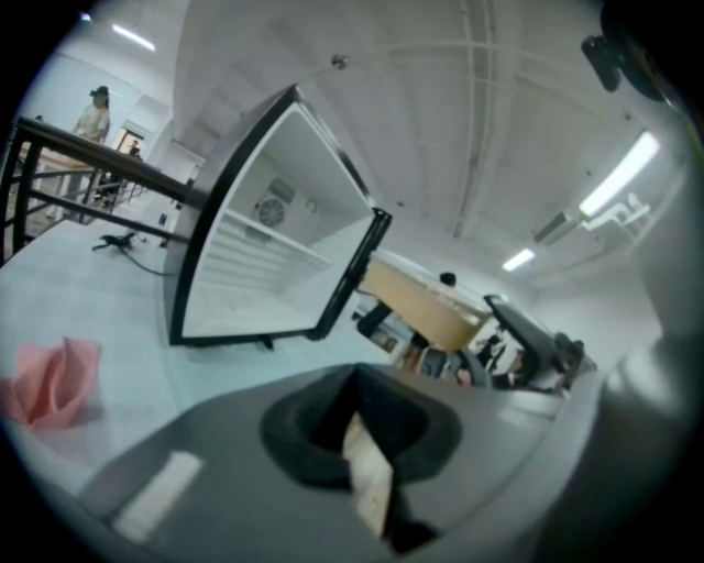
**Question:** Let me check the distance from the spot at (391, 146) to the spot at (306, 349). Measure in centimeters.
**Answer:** 333.4 centimeters

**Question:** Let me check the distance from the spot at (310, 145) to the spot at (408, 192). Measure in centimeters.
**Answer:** 387.2 centimeters

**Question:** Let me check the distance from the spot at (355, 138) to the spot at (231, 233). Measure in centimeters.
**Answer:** 337.6 centimeters

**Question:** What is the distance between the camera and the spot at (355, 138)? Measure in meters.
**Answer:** 2.520 meters

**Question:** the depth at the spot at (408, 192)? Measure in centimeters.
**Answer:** 341.5 centimeters

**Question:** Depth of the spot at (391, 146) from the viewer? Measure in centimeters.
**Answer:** 240.3 centimeters

